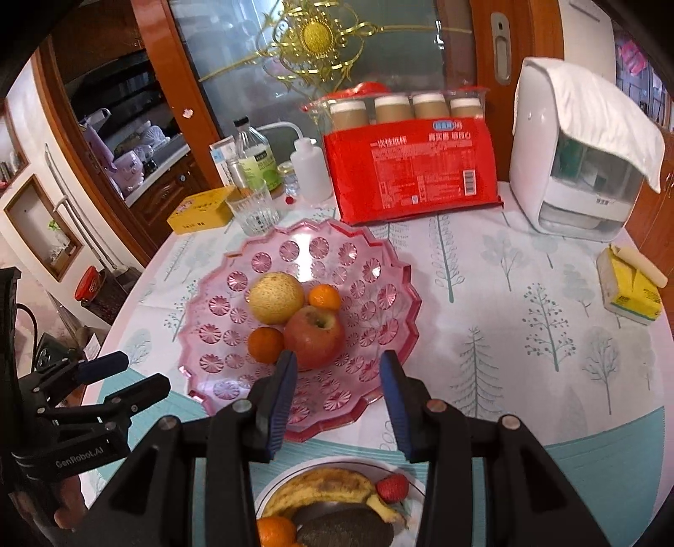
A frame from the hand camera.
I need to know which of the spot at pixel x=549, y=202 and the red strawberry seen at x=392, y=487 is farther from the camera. The spot at pixel x=549, y=202.
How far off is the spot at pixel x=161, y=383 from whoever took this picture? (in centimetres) About 13.8 cm.
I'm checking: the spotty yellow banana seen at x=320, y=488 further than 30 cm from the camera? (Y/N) N.
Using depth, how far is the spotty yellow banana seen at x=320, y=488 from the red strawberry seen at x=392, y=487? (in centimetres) About 6.3 cm.
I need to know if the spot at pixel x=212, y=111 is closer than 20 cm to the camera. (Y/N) N.
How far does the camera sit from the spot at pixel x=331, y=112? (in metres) About 0.318 m.
